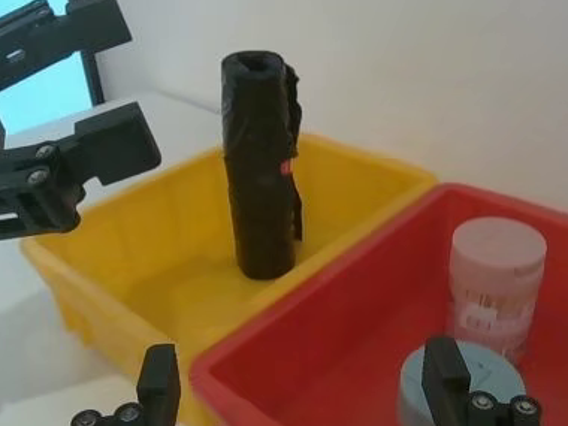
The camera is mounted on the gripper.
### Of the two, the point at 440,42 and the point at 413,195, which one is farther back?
point at 440,42

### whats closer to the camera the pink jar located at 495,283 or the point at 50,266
pink jar located at 495,283

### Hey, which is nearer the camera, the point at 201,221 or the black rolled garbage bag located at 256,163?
black rolled garbage bag located at 256,163

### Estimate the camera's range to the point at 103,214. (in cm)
42.2

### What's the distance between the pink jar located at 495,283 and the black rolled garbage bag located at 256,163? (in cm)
16.9

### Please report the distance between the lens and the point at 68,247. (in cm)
40.6

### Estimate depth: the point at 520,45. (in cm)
42.5

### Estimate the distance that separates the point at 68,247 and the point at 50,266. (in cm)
4.9

